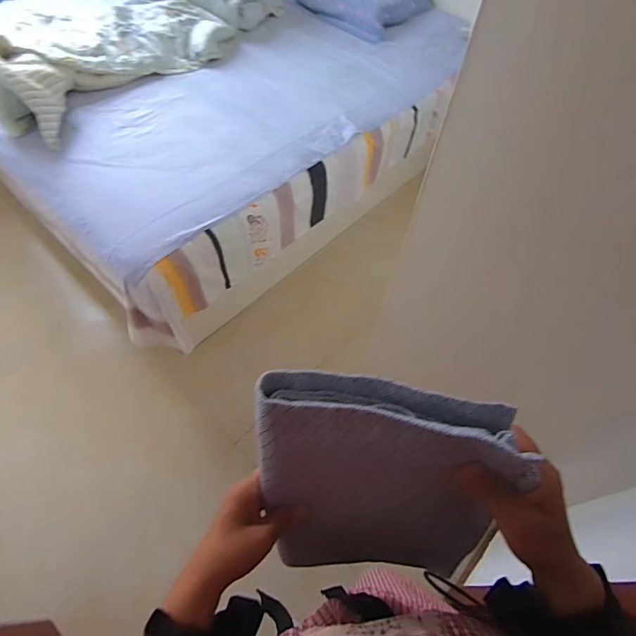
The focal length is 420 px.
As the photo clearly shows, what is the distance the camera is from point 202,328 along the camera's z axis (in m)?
1.504

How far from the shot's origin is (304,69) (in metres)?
1.886

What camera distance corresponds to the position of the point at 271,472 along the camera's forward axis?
39.2 centimetres

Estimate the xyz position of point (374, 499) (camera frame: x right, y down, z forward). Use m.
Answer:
(0.055, 0.174, 0.409)

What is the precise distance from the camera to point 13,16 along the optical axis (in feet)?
6.057

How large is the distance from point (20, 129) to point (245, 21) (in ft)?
3.726

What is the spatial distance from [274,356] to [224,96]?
104.0 cm

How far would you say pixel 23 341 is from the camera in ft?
5.125

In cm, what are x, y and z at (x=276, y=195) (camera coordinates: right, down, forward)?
(-13.9, -40.7, 141.6)

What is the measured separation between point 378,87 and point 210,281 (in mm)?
1103

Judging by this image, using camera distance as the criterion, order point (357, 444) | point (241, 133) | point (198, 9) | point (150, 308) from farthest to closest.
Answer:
point (198, 9) → point (241, 133) → point (150, 308) → point (357, 444)

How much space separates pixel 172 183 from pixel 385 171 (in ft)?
3.259

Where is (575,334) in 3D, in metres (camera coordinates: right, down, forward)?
(0.452, 0.029, 0.744)

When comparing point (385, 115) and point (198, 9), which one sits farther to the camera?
point (198, 9)

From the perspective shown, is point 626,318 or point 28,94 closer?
point 626,318

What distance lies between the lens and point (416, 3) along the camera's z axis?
215.8 cm

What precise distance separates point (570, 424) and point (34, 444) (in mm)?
1573

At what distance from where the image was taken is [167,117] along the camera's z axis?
5.122ft

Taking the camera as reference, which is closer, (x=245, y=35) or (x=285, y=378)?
(x=285, y=378)

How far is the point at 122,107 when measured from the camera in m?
1.583

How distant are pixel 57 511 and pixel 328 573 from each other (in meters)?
0.948

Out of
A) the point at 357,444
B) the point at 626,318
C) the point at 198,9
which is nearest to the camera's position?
the point at 357,444

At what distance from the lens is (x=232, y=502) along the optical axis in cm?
41.2
